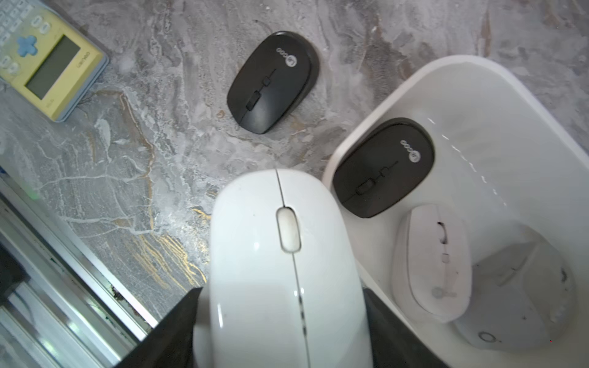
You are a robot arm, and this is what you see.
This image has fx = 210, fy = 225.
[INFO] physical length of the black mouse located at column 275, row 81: 3.7 inches
